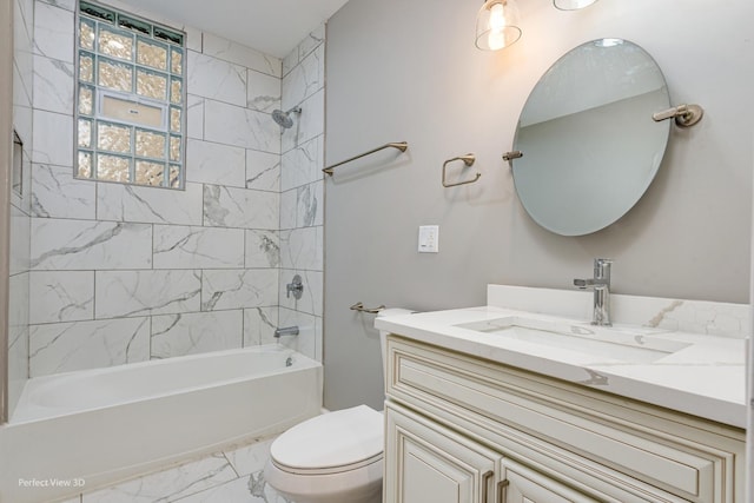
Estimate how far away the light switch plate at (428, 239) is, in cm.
164.7
